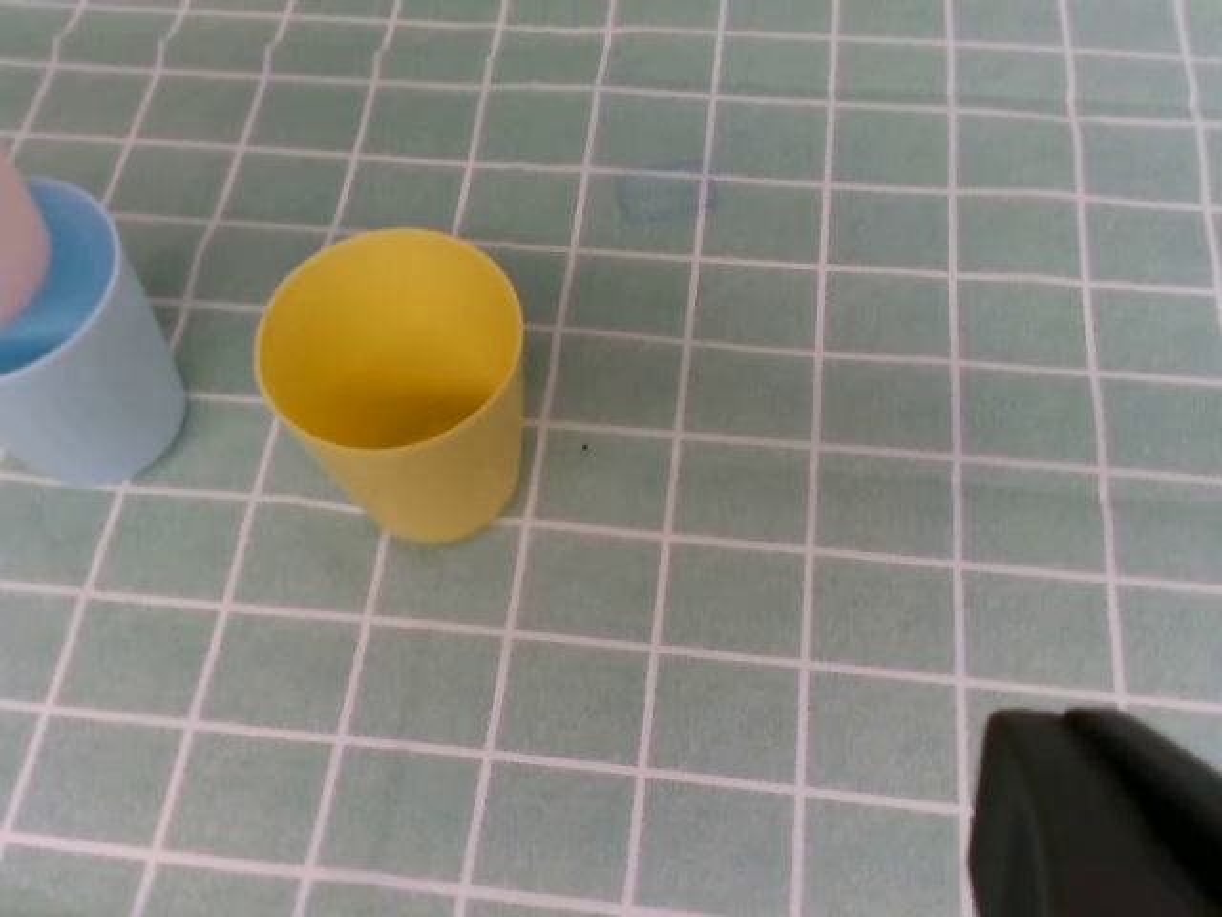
Before the grasp: does the yellow cup at column 388, row 348 fit within a 16 centimetres grip aperture? -> yes
